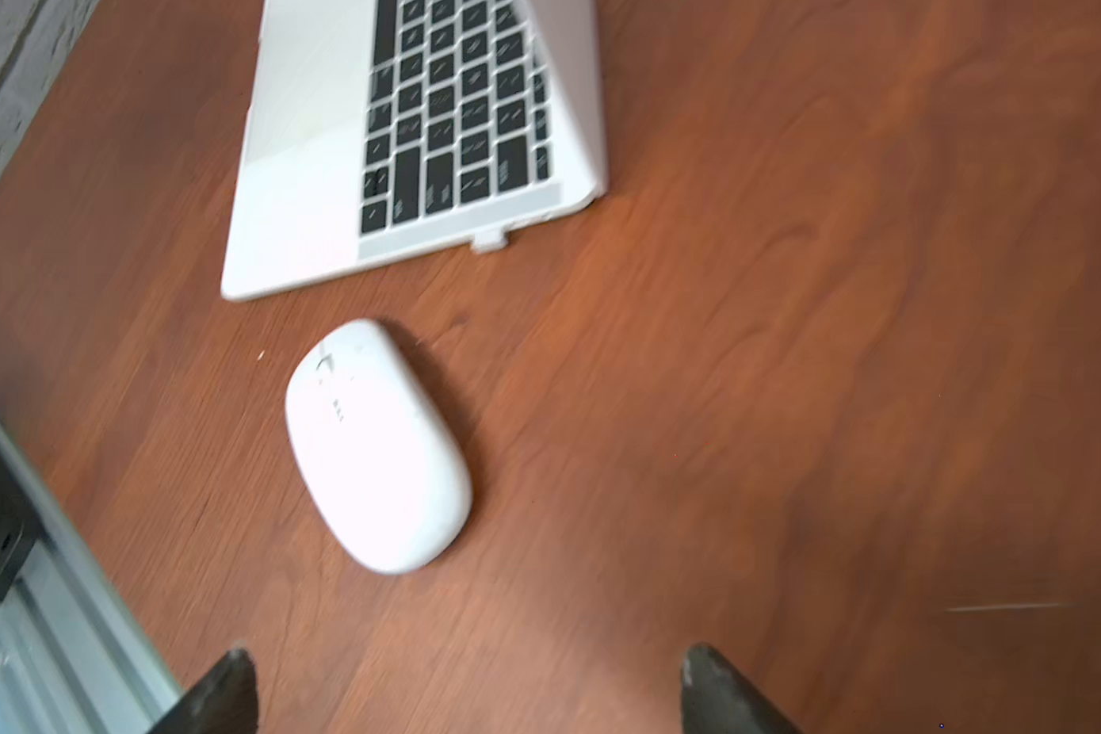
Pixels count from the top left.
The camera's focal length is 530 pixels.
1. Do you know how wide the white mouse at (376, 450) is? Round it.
About 0.06 meters
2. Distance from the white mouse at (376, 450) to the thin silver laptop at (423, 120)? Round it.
About 0.17 meters
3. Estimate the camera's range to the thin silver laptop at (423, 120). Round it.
About 0.28 meters
